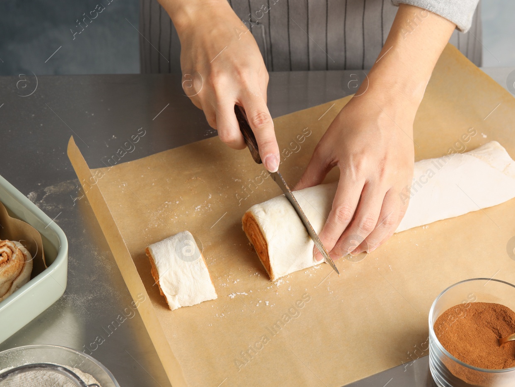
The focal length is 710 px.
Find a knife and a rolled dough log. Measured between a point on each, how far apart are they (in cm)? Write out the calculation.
Knife: at (280, 183), depth: about 77.2 cm
Rolled dough log: at (423, 208), depth: about 79.3 cm
Offset in the image plane: about 16.3 cm
Depth offset = 79.3 - 77.2 = 2.1 cm
Distance = sqrt(offset in the image plane^2 + depth offset^2) = sqrt(16.3^2 + 2.1^2) = 16.4 cm
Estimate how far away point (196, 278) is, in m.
0.73
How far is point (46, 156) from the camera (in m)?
0.86
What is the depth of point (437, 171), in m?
0.82
